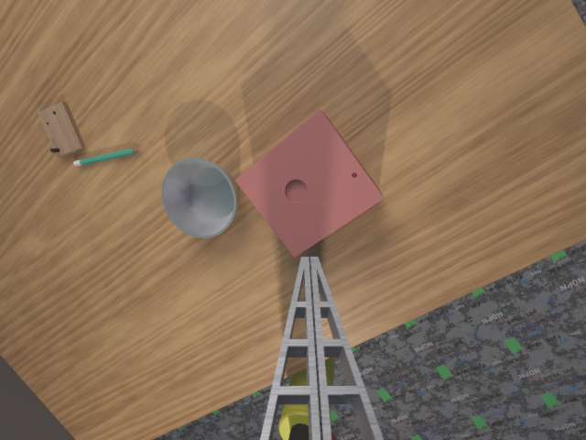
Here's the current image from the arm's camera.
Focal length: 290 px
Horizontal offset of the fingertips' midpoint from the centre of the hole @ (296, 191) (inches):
1.8
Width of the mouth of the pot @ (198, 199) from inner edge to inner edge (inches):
4.1
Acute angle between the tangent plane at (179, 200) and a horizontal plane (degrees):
72
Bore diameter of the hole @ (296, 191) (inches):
1.1
